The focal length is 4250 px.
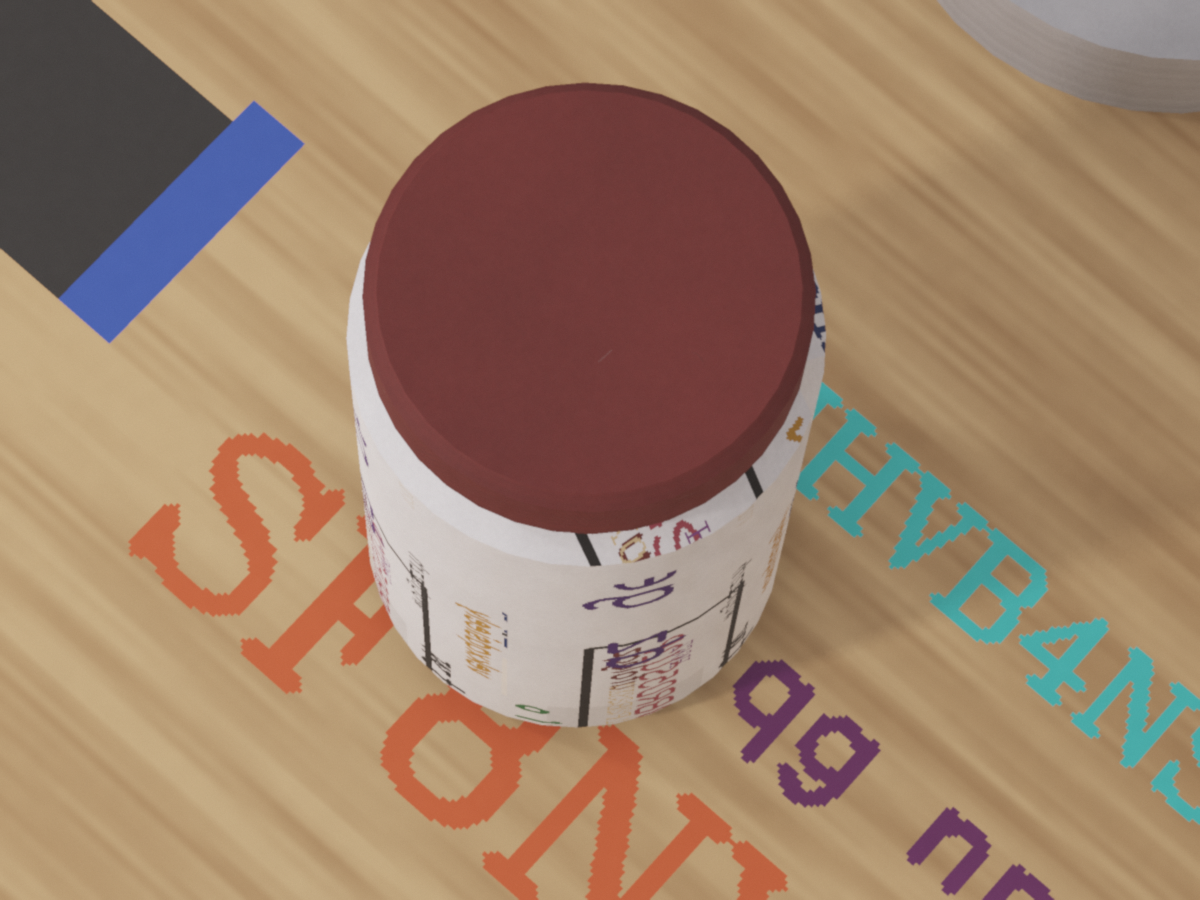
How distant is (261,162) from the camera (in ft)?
2.369

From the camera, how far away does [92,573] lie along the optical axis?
2.298ft

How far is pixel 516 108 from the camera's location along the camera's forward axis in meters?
0.593

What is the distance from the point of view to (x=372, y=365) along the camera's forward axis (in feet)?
1.931

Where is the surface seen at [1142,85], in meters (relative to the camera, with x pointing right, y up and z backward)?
(0.091, 0.061, -0.718)

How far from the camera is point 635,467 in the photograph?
1.896 feet

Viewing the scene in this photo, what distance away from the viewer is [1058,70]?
722 mm

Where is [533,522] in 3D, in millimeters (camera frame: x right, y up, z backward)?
(-9, -10, -587)

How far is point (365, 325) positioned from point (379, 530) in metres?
0.069

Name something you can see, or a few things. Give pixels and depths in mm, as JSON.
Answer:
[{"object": "jar", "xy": [582, 399], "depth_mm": 581}]

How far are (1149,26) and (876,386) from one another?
7.5 centimetres

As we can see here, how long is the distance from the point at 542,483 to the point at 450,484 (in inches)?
0.67

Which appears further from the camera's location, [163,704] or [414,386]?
[163,704]

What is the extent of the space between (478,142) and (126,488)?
0.138 metres

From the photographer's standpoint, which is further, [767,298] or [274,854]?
[274,854]

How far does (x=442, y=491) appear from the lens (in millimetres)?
594

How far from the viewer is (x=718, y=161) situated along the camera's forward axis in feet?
1.939

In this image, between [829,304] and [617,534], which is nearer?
[617,534]
